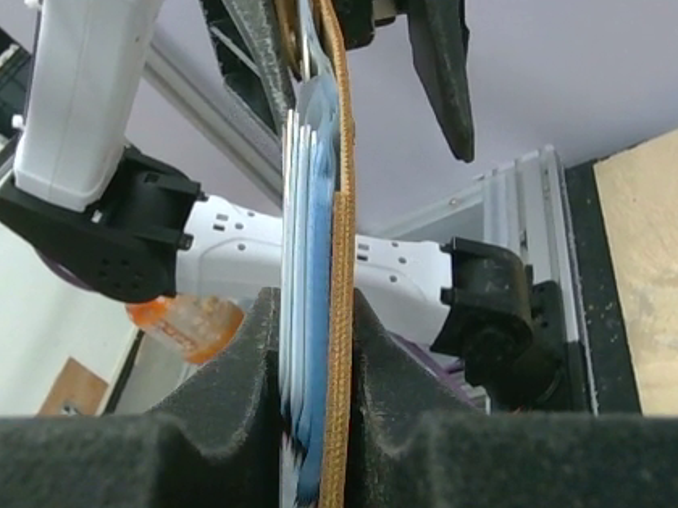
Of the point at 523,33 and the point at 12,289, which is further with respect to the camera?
the point at 12,289

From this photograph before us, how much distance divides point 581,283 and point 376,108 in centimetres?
29.3

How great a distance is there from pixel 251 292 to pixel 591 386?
28.7 cm

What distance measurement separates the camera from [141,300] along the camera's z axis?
0.46 m

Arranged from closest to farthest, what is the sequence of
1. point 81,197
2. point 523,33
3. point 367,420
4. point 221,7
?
point 367,420 < point 221,7 < point 81,197 < point 523,33

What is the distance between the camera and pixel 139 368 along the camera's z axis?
9.501ft

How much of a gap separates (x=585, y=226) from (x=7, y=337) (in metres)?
2.50

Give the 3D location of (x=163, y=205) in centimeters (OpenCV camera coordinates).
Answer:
(-12.4, -3.4, 44.5)

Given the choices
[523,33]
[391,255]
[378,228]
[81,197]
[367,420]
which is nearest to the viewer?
[367,420]

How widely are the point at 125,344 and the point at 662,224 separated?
8.995ft

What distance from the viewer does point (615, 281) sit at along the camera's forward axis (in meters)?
0.57

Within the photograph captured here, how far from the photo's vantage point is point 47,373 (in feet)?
8.57

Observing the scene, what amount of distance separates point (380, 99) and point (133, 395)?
7.886 feet

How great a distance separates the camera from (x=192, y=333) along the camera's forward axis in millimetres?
839

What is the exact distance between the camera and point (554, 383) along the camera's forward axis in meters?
0.52

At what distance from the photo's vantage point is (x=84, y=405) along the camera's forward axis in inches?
106.34

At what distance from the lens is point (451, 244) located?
0.48 metres

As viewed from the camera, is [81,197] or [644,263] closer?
[81,197]

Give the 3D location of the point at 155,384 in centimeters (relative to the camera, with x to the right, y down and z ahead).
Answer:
(-78.1, 55.5, 269.3)

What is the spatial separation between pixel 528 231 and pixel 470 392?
0.637ft

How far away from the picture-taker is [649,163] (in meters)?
0.63

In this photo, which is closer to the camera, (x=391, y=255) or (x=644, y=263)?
(x=391, y=255)

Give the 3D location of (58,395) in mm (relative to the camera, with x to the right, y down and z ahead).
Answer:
(-1172, 593, 2622)
